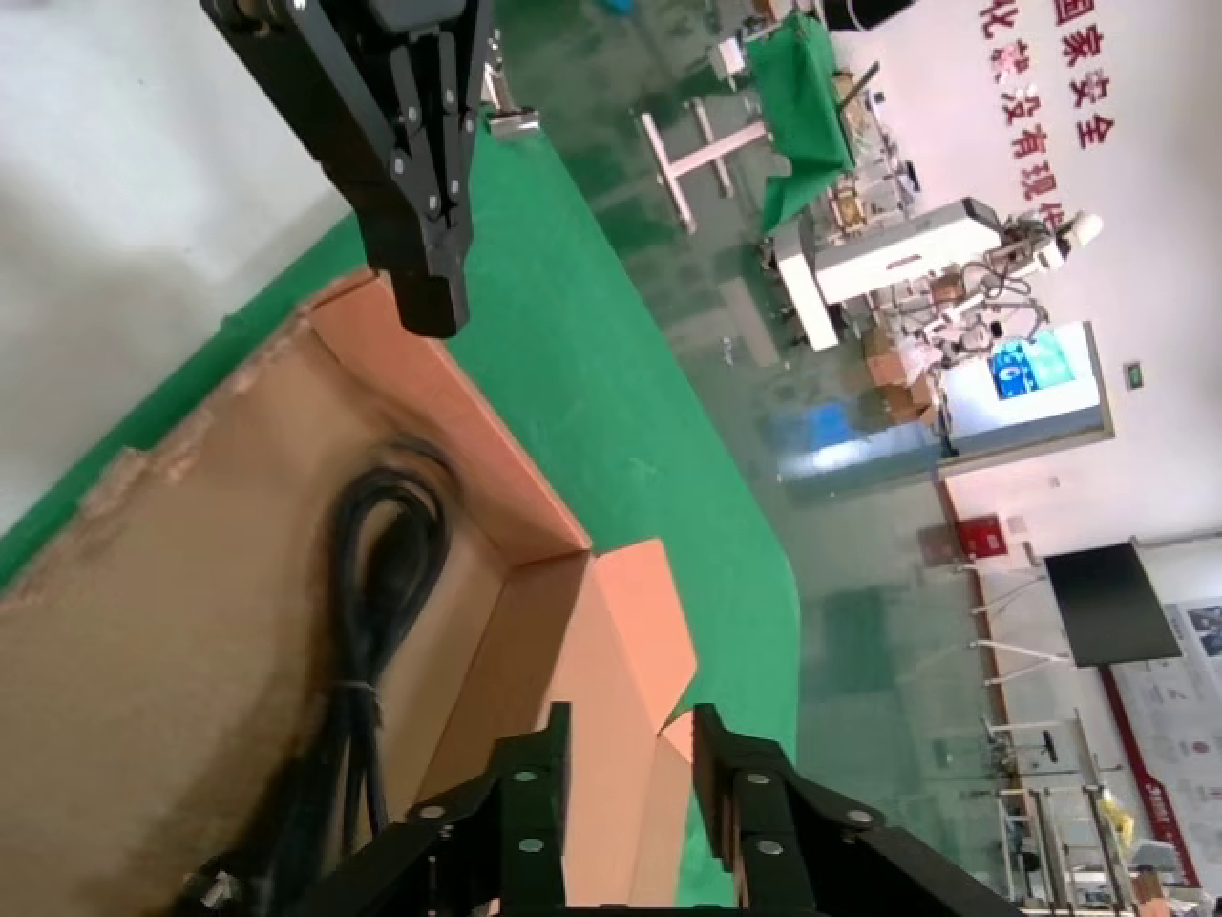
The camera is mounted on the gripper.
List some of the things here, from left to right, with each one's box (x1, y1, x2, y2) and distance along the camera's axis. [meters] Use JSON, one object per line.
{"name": "cardboard box", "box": [0, 271, 695, 915], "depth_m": 0.247}
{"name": "green cloth", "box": [0, 136, 800, 904], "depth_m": 0.534}
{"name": "black power cable", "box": [174, 439, 454, 915], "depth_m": 0.340}
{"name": "green cloth", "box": [747, 13, 853, 233], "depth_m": 2.771}
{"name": "white robot machine", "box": [773, 199, 1104, 367], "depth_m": 4.110}
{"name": "cardboard box", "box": [863, 327, 905, 388], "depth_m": 5.684}
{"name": "cardboard box", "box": [880, 386, 936, 426], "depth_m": 5.835}
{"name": "cardboard box", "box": [930, 269, 966, 306], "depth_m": 4.787}
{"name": "red box", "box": [957, 516, 1008, 560], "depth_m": 6.314}
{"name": "black monitor", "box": [1046, 544, 1182, 667], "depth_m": 5.081}

